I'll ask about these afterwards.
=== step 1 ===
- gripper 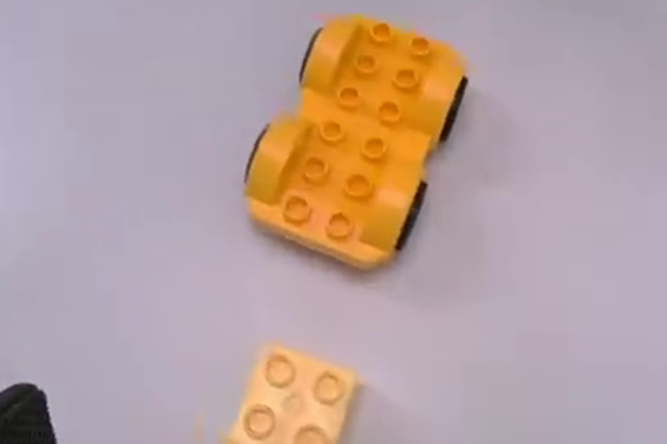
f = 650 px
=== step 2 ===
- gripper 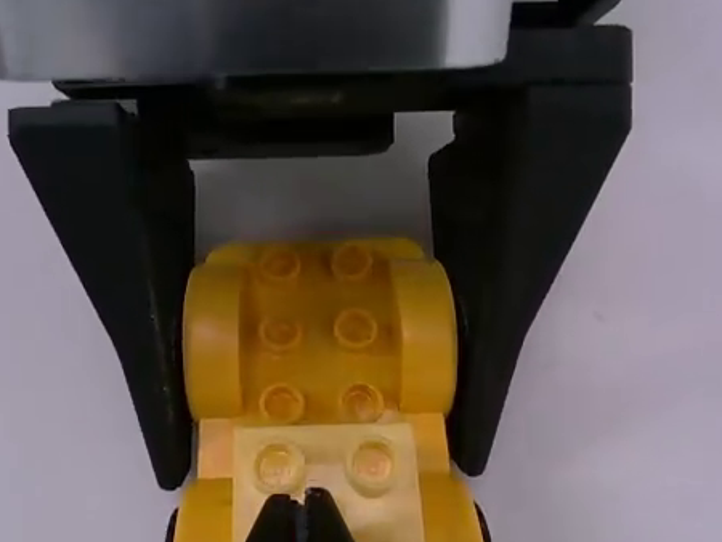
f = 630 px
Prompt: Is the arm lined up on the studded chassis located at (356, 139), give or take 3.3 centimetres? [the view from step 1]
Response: yes

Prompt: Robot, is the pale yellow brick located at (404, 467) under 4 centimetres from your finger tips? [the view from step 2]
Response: yes

